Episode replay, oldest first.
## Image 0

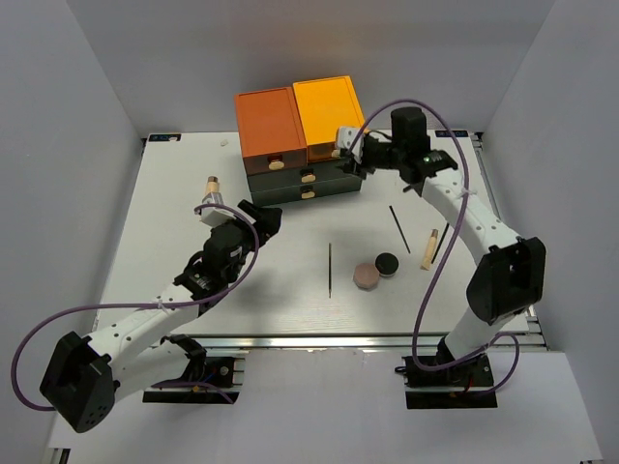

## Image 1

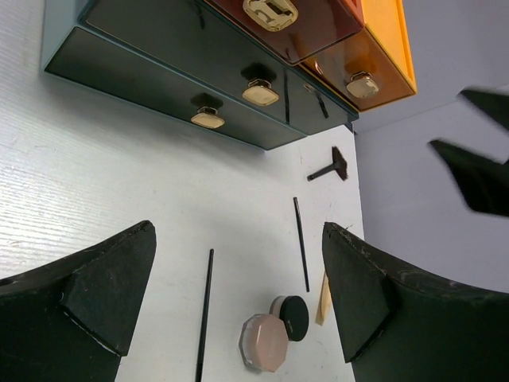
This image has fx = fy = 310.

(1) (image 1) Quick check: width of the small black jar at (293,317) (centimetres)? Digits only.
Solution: 6.6
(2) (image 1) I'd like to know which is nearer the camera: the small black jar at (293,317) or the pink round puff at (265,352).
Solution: pink round puff
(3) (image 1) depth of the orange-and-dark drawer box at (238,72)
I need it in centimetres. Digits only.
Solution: 29.5
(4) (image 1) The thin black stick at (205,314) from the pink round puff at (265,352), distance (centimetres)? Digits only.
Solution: 9.1
